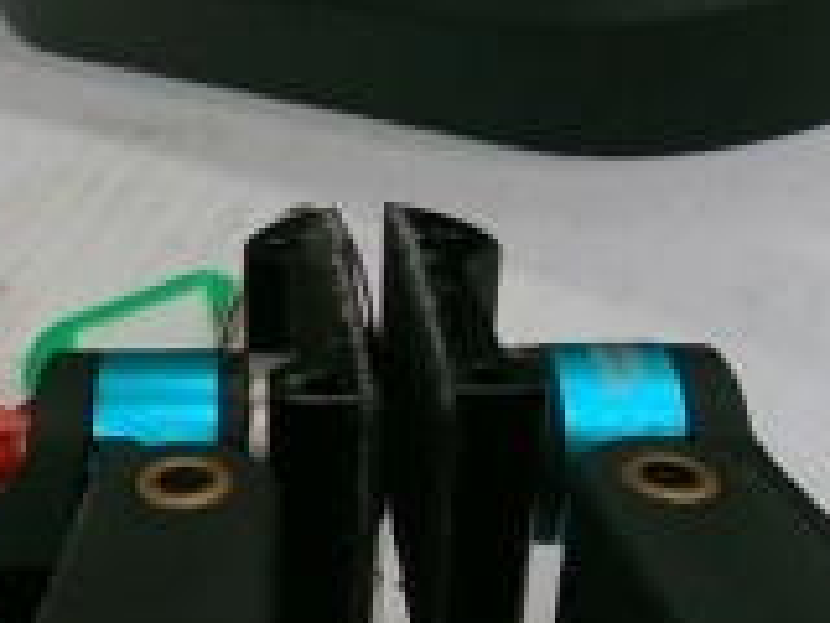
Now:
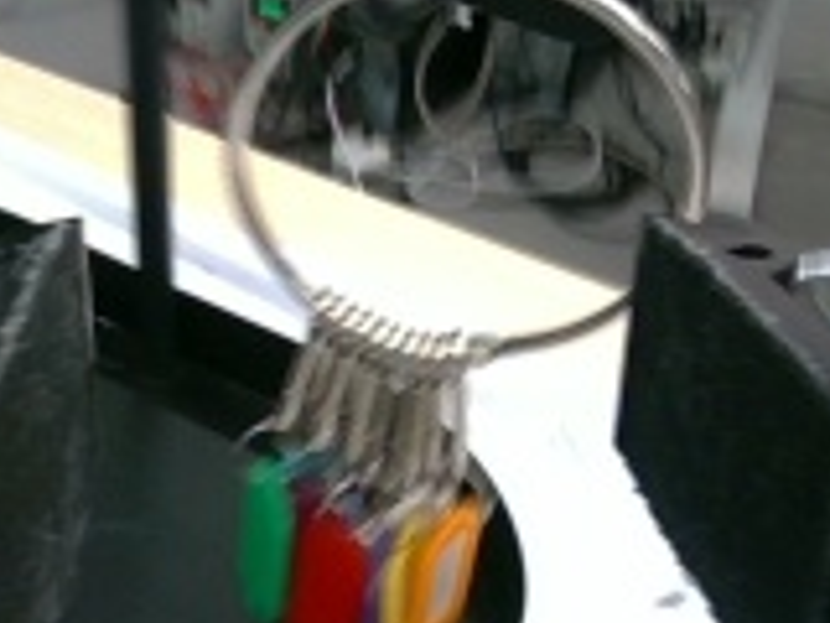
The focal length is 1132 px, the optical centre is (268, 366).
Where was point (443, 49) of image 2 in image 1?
out of view
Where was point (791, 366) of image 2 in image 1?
on the gripper
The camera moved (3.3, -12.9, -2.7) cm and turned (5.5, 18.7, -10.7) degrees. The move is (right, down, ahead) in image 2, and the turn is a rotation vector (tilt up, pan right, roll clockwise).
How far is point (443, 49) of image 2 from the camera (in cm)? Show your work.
Same point in image 1: out of view, so can't triangulate
Depth by eye ≈ 169.1 cm
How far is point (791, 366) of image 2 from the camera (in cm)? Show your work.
Same point in image 1: it moves with the camera, so can't triangulate
Depth by eye ≈ 8.1 cm
